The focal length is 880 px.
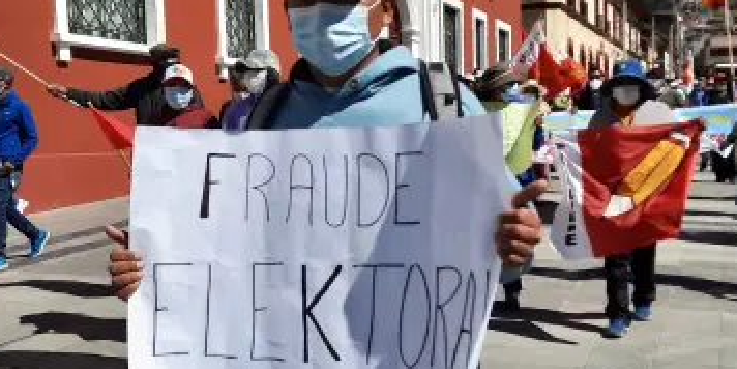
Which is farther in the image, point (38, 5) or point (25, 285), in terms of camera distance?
point (38, 5)

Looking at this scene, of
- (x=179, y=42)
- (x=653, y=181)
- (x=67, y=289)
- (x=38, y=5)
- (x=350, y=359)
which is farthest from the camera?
(x=179, y=42)

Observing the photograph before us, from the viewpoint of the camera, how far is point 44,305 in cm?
636

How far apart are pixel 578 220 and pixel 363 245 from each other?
354cm

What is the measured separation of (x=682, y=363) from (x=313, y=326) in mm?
3709

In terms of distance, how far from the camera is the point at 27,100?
415 inches

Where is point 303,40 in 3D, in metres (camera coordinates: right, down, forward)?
(-0.15, -0.32, 1.97)

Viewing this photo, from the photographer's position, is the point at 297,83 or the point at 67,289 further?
the point at 67,289

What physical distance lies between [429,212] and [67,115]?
10267mm

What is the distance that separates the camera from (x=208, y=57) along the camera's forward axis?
44.8ft

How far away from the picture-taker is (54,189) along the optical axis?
1098 cm

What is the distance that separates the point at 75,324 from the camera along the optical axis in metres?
5.85

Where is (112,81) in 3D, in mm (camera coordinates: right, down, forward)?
(-3436, -1377, 11734)

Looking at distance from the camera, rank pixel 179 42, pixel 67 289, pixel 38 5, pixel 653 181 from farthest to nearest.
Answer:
pixel 179 42, pixel 38 5, pixel 67 289, pixel 653 181

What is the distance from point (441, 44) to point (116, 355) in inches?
745

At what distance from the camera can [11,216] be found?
802 centimetres

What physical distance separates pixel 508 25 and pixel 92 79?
21852 mm

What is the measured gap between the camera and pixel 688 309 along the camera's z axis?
632 cm

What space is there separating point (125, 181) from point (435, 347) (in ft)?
37.0

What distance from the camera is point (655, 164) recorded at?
5.06 meters

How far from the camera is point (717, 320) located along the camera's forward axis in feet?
19.7

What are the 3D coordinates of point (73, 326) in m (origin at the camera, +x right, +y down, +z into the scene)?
(-1.97, 0.95, 5.80)

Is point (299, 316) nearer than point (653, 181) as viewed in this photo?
Yes
